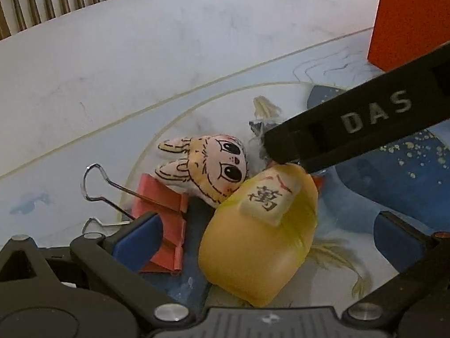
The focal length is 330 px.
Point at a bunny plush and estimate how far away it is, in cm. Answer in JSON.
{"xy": [213, 164], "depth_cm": 18.4}
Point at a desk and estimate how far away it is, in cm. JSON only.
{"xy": [184, 31], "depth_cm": 36.3}
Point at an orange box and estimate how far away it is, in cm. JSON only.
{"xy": [419, 22], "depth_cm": 26.5}
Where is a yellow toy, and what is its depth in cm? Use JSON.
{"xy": [257, 241], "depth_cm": 12.4}
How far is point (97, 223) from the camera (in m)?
0.180
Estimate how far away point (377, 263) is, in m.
0.172
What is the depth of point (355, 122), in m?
0.106
